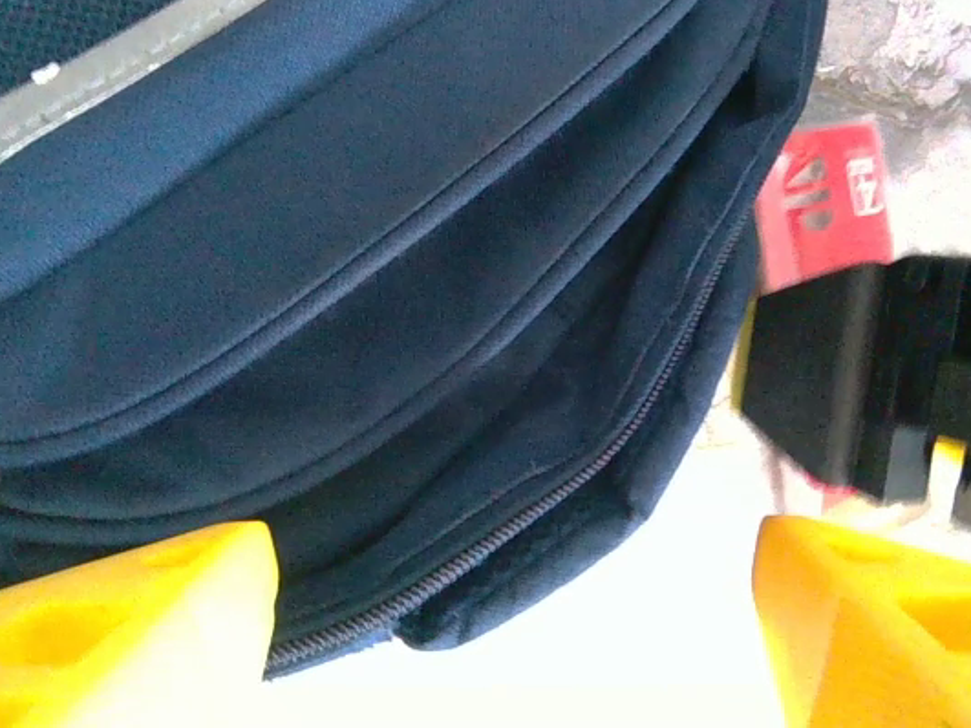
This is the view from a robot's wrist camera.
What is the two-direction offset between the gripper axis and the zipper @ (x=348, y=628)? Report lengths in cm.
Move the gripper 3.1 centimetres to the left and 4.7 centimetres down.
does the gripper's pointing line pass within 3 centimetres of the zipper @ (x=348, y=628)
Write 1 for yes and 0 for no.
0
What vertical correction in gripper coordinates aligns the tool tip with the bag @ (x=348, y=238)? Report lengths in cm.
For the arm to point straight at the bag @ (x=348, y=238), its up/down shift in the end effector's frame is 2.3 centimetres up.
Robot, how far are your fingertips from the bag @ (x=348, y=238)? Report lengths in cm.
6.6 centimetres in a straight line.
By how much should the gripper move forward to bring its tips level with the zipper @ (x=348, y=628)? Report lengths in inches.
Approximately 1.1 inches.
